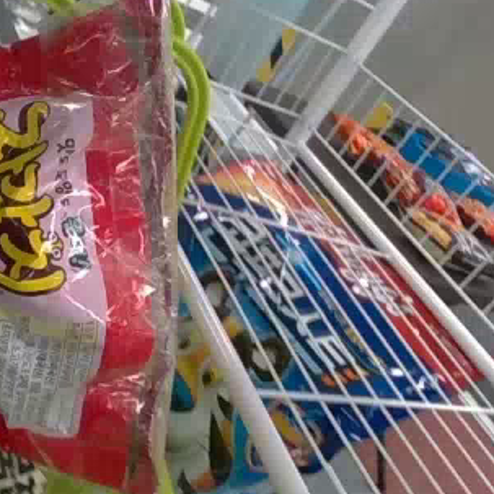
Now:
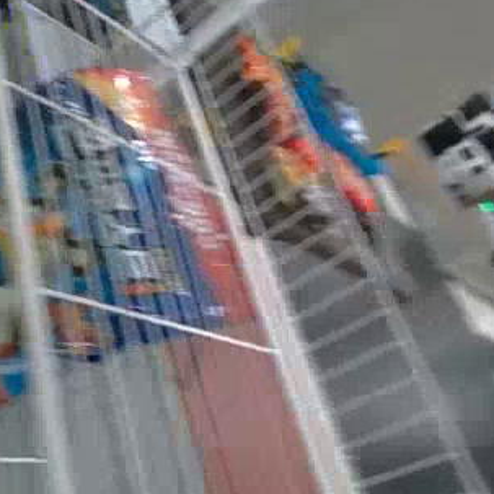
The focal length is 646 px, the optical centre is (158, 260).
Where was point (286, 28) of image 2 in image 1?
[378, 97]
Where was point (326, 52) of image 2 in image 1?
[423, 108]
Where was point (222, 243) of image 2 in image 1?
[414, 307]
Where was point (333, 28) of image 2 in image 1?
[422, 83]
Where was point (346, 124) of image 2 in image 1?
[470, 168]
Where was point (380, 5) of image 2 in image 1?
[464, 46]
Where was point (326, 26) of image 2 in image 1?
[415, 83]
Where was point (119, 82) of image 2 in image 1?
[248, 171]
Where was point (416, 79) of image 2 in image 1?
out of view
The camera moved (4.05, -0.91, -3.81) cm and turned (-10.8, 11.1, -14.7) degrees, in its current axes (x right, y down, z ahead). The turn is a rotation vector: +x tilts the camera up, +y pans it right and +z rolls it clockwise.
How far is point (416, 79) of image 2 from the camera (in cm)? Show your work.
Same point in image 1: out of view, so can't triangulate
Depth ≈ 218.1 cm
